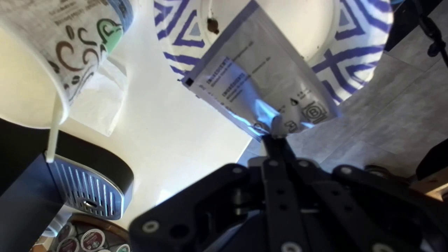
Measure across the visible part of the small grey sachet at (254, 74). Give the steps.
Actual size ≈ 7.5 cm
Edge pixels: (216, 40), (311, 126)
Apparent size = √((311 − 216)² + (126 − 40)²) = 128 px
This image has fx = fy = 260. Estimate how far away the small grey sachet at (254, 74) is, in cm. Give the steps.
Depth = focal length × actual size / apparent size = 260 × 7.5 / 128 = 15.2 cm
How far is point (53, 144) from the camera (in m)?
0.15
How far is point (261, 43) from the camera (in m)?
0.13
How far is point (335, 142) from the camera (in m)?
1.43
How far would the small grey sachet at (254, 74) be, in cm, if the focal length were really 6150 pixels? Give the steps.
Depth = focal length × actual size / apparent size = 6150 × 7.5 / 128 = 360.4 cm
